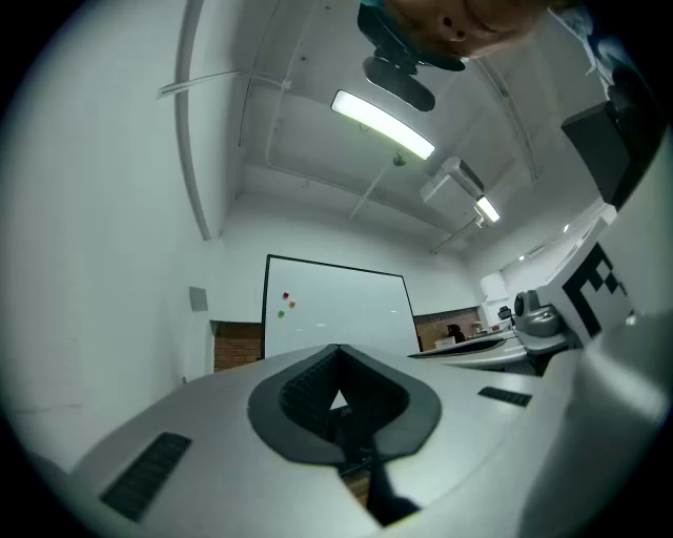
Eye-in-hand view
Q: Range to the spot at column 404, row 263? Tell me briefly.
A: That's 2.66 meters.
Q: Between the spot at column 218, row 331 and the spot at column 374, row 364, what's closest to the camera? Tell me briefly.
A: It looks like the spot at column 374, row 364 is nearer.
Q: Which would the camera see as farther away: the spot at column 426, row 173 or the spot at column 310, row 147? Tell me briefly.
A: The spot at column 426, row 173 is further.
